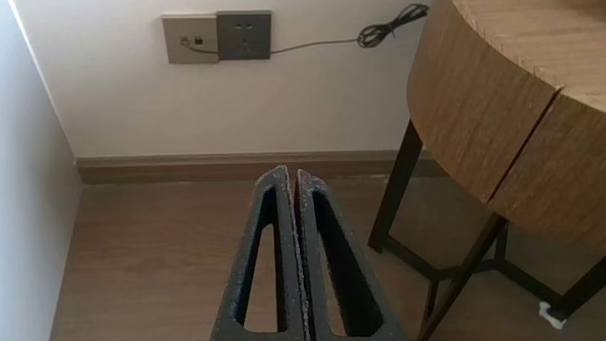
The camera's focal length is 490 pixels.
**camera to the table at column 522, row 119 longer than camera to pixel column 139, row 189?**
no

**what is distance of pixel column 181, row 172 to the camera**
roughly 42.0 inches

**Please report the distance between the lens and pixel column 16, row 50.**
roughly 29.0 inches

